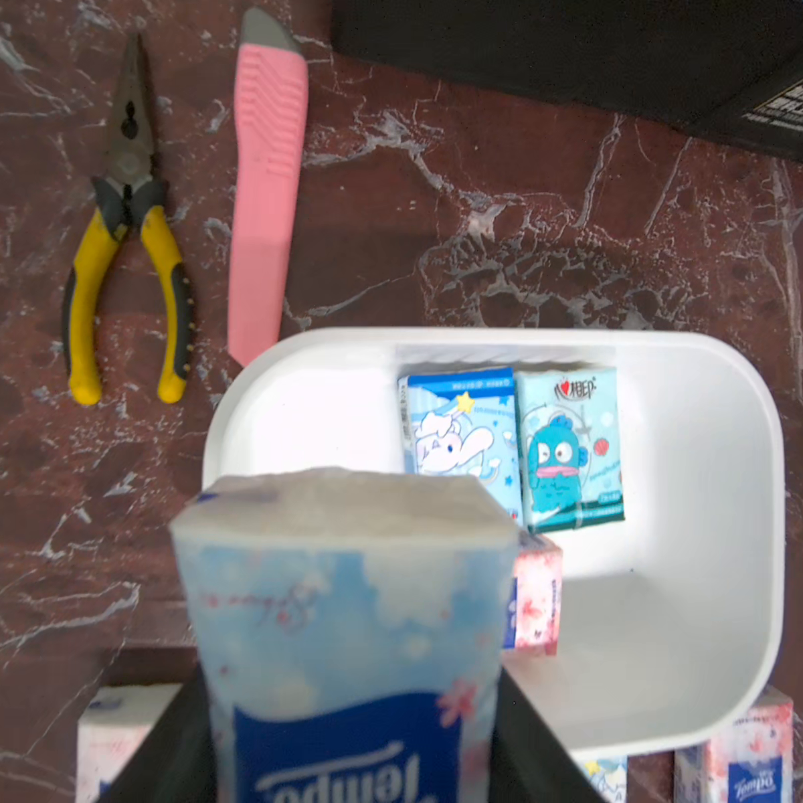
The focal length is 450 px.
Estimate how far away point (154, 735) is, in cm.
6.7
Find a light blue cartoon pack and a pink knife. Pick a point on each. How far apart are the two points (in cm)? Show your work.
Light blue cartoon pack: pixel (456, 408), depth ≈ 21.1 cm
Pink knife: pixel (273, 65), depth ≈ 21.2 cm
Gap across the image ≈ 17.4 cm
Depth gap = 21.2 − 21.1 = 0.1 cm
Distance = √(gap across the image² + depth gap²) = √(17.4² + 0.1²) = 17.4 cm
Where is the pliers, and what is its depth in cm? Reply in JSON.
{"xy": [130, 191], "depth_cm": 21.1}
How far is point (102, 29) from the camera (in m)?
0.22
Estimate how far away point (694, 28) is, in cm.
18.3
